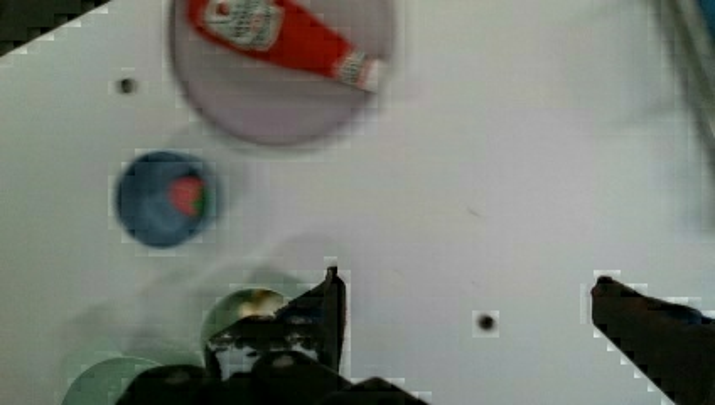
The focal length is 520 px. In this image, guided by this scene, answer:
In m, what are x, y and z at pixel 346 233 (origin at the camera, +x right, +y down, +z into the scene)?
(-0.021, 0.041, 0.573)

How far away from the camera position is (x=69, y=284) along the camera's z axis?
559 mm

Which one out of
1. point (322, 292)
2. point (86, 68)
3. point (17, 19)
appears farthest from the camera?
point (17, 19)

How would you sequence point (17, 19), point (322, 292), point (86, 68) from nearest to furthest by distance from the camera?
point (322, 292) < point (86, 68) < point (17, 19)

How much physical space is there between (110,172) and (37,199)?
0.082 metres

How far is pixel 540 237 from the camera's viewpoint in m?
0.584

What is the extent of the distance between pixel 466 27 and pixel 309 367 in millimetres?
541

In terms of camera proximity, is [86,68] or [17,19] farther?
[17,19]

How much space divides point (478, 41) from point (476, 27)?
0.015 metres

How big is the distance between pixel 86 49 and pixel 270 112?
0.667ft

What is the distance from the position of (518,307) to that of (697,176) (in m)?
0.247

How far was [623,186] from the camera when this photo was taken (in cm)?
57.7

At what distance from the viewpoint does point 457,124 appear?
582mm

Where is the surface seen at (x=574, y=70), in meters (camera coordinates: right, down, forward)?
(0.231, -0.141, 0.579)

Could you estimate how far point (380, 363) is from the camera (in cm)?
56.9

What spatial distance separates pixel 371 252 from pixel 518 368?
204 millimetres

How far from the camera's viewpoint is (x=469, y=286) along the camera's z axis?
22.79 inches

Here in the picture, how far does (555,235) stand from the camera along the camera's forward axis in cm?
58.4

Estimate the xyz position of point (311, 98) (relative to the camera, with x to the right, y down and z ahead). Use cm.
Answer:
(-5.9, -10.7, 56.9)

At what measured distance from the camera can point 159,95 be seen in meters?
0.551

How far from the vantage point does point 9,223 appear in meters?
0.553

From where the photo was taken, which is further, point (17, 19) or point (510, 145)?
point (17, 19)

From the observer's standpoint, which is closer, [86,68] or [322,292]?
[322,292]
